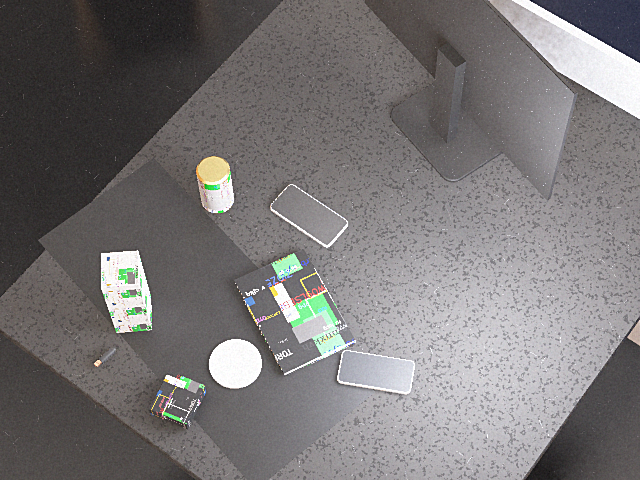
Question: How far is the spot at [540, 313] from where the picture was taken? Tell me briefly.
Answer: Maybe 9.0ft.

Question: What's the distance to the phone at [376, 372] from the camera position? Tell me briefly.
Answer: Somewhere near 8.8ft.

Question: Estimate depth: the box at [126, 291]. Tell me briefly.
Answer: Somewhere near 8.4ft.

Question: Do you think the coaster at [235, 363] or the spot at [94, 445] is closer to the camera? Answer in a sentence.
Answer: The coaster at [235, 363] sits closer.

Question: Looking at this photo, what's the depth of the monitor at [480, 84]? Answer in a sentence.
Answer: It's 8.8ft away.

Question: Distance of the spot at [570, 439] from the lens? Tell me briefly.
Answer: Approximately 11.7ft.

Question: Is the spot at [333, 400] more than 3.8ft from where the picture was taken?
Answer: yes

Question: please estimate depth for the spot at [146, 292]
Tell me briefly.
Answer: Somewhere near 8.8ft.

